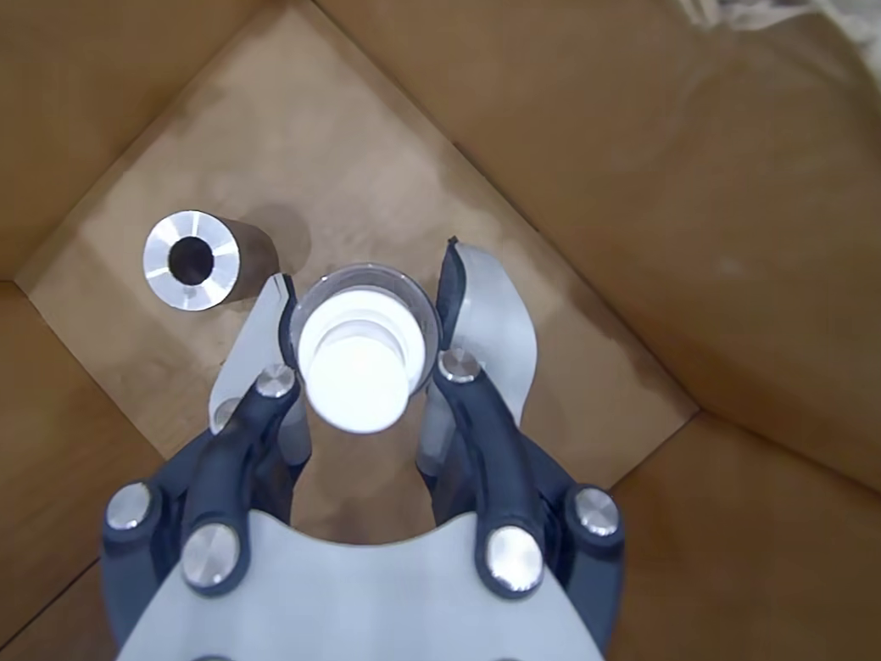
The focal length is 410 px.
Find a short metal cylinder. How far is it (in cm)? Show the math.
Location: (200, 260)
Endpoints: (210, 215), (210, 307)
Apparent size = 307 − 215 = 92 px
Real size ≈ 3.5 cm
Depth = focal length × real size ÷ apparent size = 410 × 3.5 ÷ 92 = 15.6 cm
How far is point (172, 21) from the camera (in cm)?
16.6
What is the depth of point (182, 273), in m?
0.156
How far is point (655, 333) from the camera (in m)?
0.161
